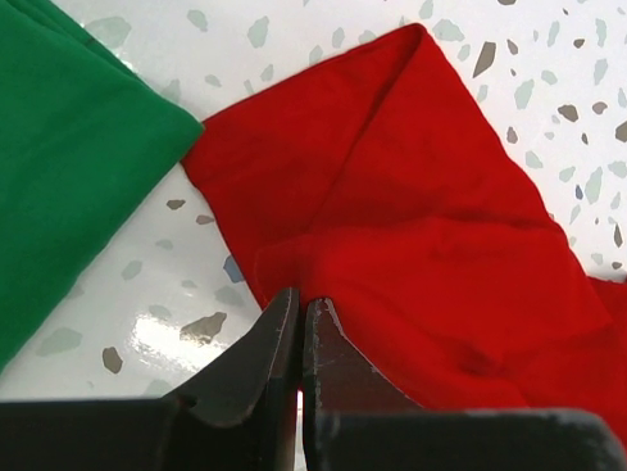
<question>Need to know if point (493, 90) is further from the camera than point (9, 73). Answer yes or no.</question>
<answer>Yes.</answer>
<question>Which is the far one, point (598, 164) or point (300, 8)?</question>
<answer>Point (598, 164).</answer>
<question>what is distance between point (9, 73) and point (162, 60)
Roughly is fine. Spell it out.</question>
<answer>Seven centimetres.</answer>
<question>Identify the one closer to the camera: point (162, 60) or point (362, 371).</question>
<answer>Point (362, 371).</answer>
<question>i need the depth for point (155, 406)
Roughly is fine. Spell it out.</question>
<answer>Three centimetres.</answer>
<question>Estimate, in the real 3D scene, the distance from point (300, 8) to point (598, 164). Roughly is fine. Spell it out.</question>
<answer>Twenty-four centimetres.</answer>
